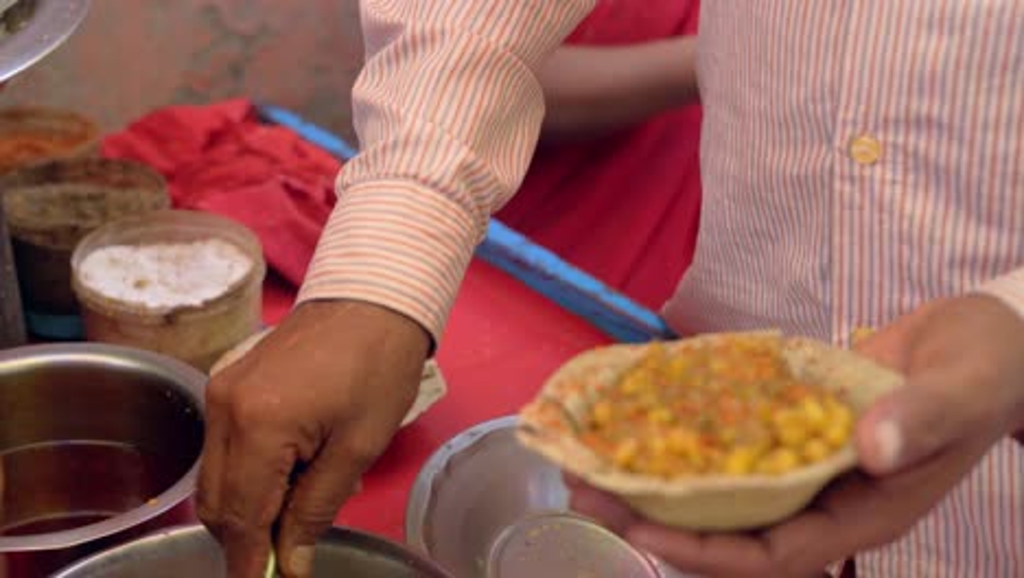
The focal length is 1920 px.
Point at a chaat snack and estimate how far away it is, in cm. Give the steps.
Position in the image: (707, 425)
Opposite edges: (519, 434), (900, 382)
Size in the image = sqrt((900 - 519)**2 + (434 - 382)**2) = 385 px
True size ~ 15.6 cm
Depth = focal length * true size / size in the image = 1920 * 15.6 / 385 = 77.8 cm
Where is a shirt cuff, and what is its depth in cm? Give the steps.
Position in the image: (394, 252)
Opposite edges: (313, 255), (475, 246)
Size in the image = sqrt((475 - 313)**2 + (255 - 246)**2) = 162 px
True size ~ 7.8 cm
Depth = focal length * true size / size in the image = 1920 * 7.8 / 162 = 92.4 cm
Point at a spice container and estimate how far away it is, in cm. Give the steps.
Position in the image: (171, 283)
Opposite edges: (73, 279), (261, 290)
Size in the image = sqrt((261 - 73)**2 + (290 - 279)**2) = 188 px
True size ~ 11.1 cm
Depth = focal length * true size / size in the image = 1920 * 11.1 / 188 = 113.4 cm
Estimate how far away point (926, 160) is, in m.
0.972
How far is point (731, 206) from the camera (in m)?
1.090
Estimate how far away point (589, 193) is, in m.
1.599
